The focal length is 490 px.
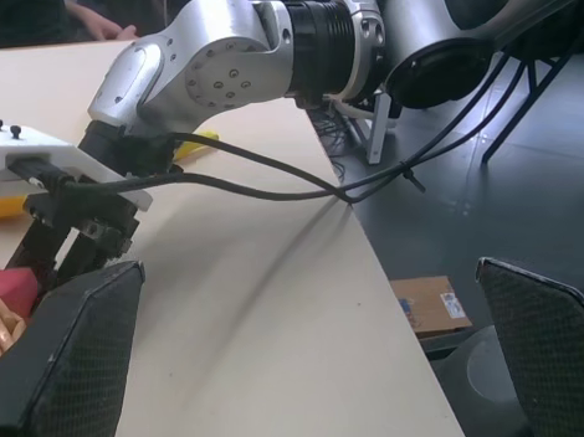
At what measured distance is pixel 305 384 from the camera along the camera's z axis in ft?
0.960

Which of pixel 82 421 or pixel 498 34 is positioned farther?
pixel 498 34

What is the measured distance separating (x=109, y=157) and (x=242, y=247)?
126 millimetres

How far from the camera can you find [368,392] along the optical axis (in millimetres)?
291

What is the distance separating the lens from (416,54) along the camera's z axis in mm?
305

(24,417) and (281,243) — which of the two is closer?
(24,417)

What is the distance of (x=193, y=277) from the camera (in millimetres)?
353

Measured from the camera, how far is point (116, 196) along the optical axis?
274 mm

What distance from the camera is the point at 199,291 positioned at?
34.4 centimetres

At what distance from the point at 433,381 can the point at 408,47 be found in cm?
20.3

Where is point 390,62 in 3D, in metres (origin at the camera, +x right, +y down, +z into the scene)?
(0.062, -0.099, 0.319)

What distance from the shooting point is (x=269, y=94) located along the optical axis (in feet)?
1.041

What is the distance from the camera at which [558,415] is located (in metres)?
0.079

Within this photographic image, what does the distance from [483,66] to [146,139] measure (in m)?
0.217

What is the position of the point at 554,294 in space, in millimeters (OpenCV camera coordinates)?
(41, 12, 79)

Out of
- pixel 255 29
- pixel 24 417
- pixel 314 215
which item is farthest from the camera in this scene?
pixel 314 215

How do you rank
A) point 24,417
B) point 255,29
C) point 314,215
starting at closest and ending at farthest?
point 24,417
point 255,29
point 314,215

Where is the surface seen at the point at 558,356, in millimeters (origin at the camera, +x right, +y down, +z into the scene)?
(42, 22, 79)

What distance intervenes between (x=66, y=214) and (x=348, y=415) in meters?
0.193

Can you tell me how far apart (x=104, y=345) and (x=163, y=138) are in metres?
0.259

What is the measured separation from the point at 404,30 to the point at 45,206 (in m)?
0.235

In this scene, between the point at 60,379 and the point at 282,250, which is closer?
the point at 60,379

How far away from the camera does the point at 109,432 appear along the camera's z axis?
77 mm
